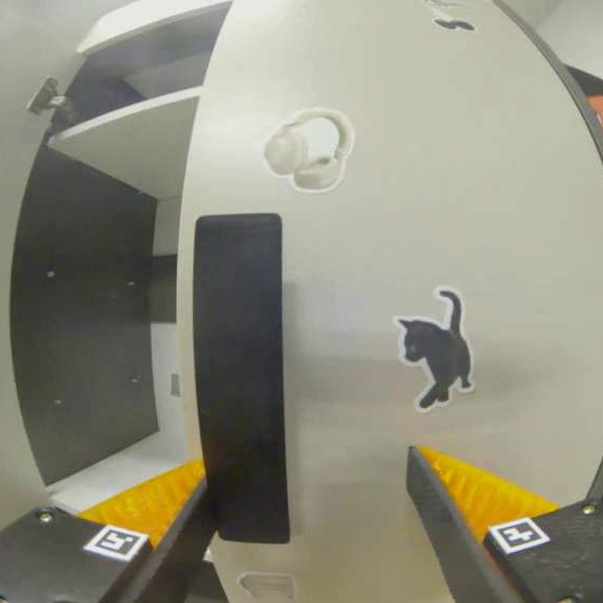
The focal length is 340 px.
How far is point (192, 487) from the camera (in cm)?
10.7
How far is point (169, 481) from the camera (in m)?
0.110
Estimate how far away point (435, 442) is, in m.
0.143
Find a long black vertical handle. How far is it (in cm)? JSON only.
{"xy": [239, 370], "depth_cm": 11.3}
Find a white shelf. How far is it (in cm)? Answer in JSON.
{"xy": [131, 142], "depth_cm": 28.9}
